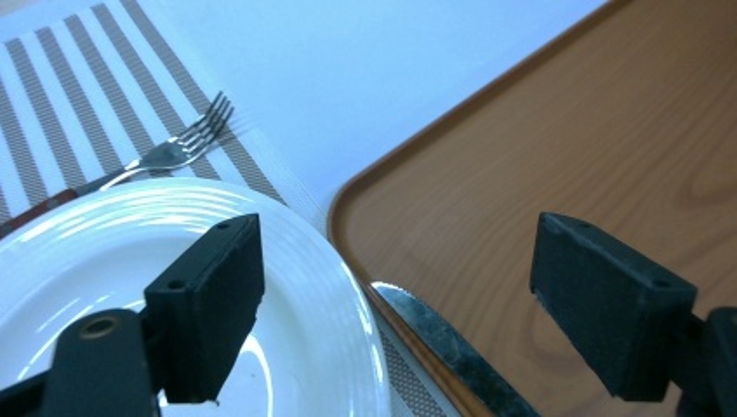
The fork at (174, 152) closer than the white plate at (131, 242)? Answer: no
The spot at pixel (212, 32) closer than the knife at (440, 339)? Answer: no
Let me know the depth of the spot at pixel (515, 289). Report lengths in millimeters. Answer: approx. 190 millimeters
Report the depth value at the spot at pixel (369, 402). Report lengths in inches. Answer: approx. 5.6 inches
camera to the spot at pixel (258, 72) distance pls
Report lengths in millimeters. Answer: approx. 269 millimeters
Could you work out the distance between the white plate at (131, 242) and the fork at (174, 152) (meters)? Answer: approx. 0.076 meters
